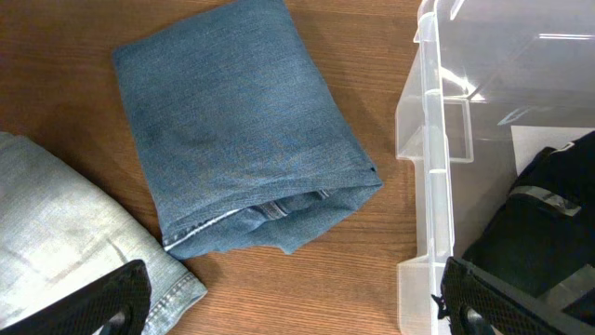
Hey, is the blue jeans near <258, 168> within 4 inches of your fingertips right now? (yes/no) no
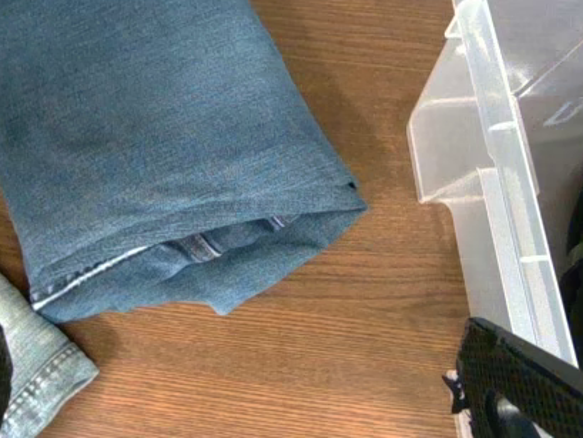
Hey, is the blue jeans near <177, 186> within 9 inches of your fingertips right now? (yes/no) yes
